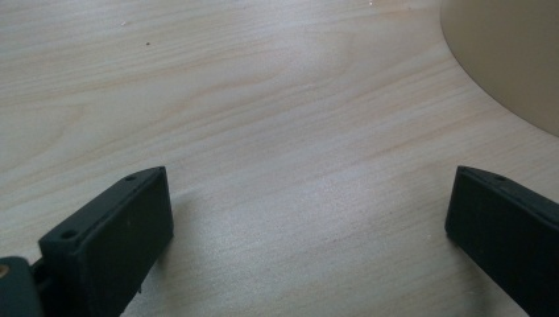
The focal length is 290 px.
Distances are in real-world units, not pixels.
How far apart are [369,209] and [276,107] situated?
67 mm

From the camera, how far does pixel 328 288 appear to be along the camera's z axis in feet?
0.363

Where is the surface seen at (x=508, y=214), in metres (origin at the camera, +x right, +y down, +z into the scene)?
(0.059, 0.015, 0.074)

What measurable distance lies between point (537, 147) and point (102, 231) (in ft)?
0.599

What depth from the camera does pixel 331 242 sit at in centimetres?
11.8

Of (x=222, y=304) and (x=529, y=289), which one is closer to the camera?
(x=529, y=289)

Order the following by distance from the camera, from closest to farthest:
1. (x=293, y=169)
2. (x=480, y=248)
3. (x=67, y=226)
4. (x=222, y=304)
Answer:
(x=67, y=226) < (x=480, y=248) < (x=222, y=304) < (x=293, y=169)

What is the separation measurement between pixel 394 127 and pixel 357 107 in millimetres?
21

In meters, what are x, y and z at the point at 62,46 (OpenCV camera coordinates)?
(-0.126, -0.065, 0.164)

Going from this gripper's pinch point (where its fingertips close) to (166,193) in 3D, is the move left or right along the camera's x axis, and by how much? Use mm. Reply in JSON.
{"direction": "left", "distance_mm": 46}

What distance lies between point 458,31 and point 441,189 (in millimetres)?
96

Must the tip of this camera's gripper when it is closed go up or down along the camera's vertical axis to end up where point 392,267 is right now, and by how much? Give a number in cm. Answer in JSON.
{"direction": "down", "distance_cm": 3.6}

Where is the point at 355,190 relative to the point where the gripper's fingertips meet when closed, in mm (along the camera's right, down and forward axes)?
(24, 7, 14)

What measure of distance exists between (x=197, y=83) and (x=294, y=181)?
0.248ft

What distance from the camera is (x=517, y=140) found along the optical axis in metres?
0.140

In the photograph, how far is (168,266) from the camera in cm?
11.2

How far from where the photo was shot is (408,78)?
15.6 cm

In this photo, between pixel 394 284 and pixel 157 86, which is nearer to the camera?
pixel 394 284

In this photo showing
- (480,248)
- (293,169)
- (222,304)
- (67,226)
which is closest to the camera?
(67,226)

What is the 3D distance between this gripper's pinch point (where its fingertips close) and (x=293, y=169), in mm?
19

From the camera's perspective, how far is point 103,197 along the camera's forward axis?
0.238ft

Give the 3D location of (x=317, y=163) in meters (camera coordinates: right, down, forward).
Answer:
(0.017, 0.002, 0.134)

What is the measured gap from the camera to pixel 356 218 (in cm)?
12.2

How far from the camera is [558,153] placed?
0.450 feet

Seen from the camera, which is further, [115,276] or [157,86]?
[157,86]

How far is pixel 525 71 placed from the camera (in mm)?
134
